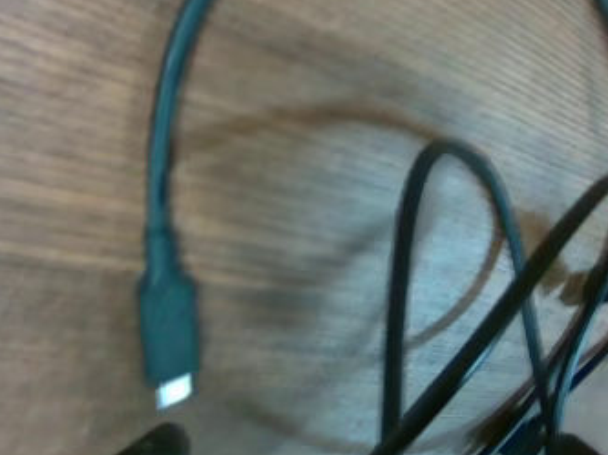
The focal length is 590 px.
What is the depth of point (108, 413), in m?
0.133
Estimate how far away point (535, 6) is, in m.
0.159
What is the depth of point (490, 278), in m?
0.181
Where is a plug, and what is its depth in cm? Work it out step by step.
Pixel: (168, 311)
Opposite edges: (141, 319), (198, 315)
Span in the image = √((198 − 141)² + (319 − 315)²) = 57 px
Actual span ≈ 1.2 cm
Distance from the camera = focal length × actual span / span in the image = 590 × 1.2 / 57 = 12.4 cm
